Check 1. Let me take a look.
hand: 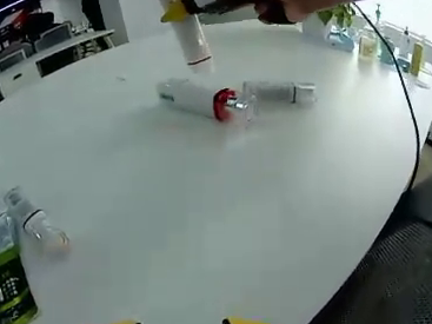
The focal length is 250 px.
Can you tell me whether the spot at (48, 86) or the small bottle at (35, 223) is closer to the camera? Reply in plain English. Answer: The nearer one is the small bottle at (35, 223).
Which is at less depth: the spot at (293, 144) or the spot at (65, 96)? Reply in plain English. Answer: The spot at (293, 144) is nearer.
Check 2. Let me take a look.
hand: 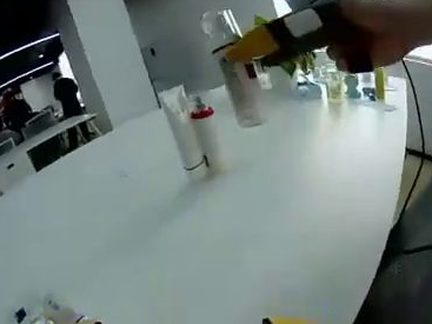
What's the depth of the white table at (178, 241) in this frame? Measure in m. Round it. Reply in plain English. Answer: 0.34 m, roughly.
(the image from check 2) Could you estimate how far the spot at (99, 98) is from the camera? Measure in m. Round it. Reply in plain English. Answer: Close to 2.58 m.
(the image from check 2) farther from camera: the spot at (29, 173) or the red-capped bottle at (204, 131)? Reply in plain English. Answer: The spot at (29, 173) is further away.
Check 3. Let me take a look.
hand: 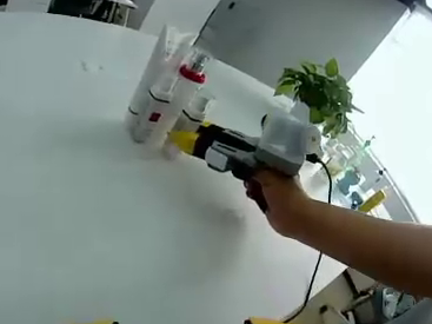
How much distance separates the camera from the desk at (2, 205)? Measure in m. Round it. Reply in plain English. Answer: 0.18 m, roughly.
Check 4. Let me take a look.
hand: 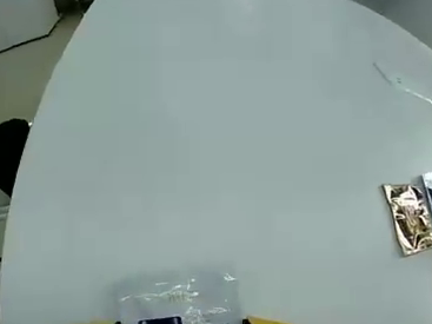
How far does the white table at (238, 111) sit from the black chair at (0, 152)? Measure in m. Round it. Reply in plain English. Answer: About 0.93 m, straight-line.
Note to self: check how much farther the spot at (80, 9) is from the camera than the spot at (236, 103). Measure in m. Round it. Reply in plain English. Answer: Looks like 1.83 m.
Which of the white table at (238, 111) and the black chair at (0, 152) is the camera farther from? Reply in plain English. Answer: That's the black chair.
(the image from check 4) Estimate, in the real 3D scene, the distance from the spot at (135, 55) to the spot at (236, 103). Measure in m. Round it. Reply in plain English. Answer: It's about 0.12 m.
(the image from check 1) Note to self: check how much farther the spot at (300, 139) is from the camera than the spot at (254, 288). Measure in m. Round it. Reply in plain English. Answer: by 0.15 m
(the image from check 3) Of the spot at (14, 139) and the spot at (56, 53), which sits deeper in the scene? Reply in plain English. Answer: The spot at (56, 53) is deeper.
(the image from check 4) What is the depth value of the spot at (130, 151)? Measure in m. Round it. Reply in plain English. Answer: It's roughly 0.16 m from the lens.
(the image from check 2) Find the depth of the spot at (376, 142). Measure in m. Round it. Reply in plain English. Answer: The camera is 0.51 m from the spot at (376, 142).
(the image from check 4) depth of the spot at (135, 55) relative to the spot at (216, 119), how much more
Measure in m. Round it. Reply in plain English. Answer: The spot at (135, 55) sits 0.04 m further back.
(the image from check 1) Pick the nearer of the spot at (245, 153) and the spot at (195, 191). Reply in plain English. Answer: That would be the spot at (195, 191).
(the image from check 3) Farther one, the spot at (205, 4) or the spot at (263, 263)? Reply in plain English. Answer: The spot at (205, 4) is further.
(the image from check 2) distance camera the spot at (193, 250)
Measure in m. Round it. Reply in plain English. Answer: The spot at (193, 250) sits about 0.31 m away.
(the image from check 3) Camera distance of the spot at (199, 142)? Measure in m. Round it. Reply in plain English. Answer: Estimated at 0.33 m.
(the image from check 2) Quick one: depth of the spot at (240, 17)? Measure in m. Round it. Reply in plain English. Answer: 2.50 m from the camera.
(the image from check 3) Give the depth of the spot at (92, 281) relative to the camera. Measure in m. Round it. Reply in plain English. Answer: 0.19 m or so.
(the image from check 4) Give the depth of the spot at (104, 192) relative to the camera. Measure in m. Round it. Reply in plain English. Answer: Depth: 0.14 m.
